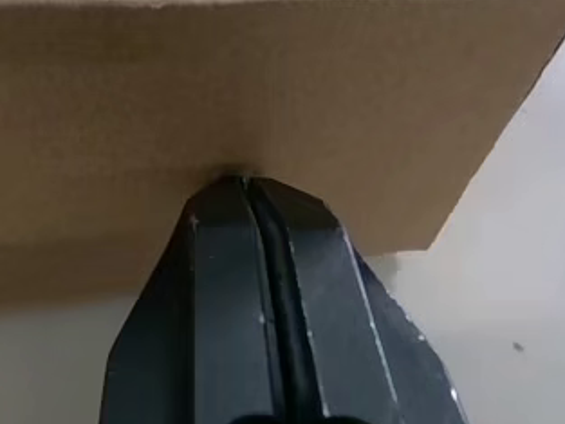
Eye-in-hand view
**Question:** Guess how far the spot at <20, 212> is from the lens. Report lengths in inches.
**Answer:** 3.4in

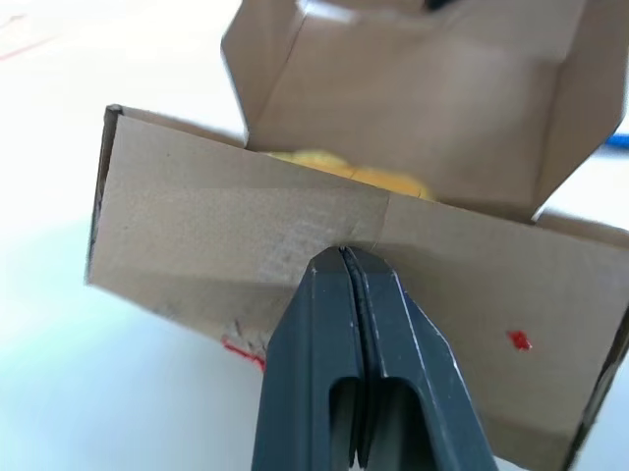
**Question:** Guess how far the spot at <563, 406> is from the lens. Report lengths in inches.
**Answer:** 3.6in

